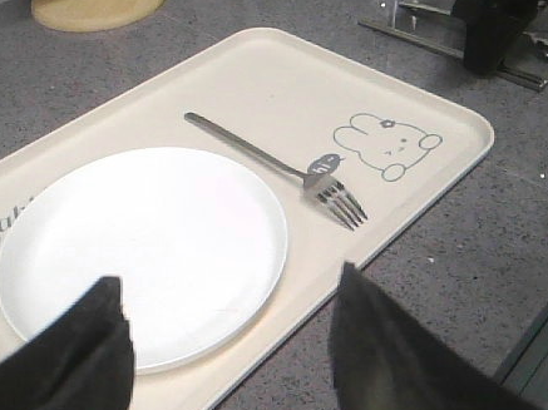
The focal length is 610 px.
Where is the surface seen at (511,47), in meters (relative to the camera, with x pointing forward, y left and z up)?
(0.508, -0.191, 0.128)

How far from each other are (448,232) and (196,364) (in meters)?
0.183

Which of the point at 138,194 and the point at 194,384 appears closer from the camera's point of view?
the point at 194,384

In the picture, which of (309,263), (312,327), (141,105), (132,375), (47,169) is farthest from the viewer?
(141,105)

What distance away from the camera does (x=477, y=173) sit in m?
0.447

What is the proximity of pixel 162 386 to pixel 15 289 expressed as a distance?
114mm

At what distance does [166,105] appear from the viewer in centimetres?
52.2

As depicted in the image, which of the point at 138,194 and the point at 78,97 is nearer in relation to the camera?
the point at 138,194

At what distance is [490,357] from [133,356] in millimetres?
277

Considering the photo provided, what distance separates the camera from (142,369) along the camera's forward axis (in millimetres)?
333

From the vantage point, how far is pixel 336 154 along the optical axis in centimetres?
46.7

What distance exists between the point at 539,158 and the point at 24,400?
0.445 meters

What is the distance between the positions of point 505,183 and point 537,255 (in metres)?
0.064

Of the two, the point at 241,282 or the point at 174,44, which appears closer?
the point at 241,282

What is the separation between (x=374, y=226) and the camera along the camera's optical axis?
1.354ft

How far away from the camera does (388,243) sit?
40.3cm

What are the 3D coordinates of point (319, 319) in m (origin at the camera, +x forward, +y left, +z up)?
(0.366, -0.026, -0.067)

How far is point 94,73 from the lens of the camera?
571 millimetres

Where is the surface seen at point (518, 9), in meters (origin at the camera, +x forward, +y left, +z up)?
(0.481, -0.187, 0.150)

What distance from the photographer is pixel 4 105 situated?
53.9cm

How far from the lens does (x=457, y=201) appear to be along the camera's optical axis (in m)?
0.429

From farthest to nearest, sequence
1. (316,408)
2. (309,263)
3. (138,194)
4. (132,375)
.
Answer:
(138,194)
(309,263)
(316,408)
(132,375)

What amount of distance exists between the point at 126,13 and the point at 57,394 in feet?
2.016
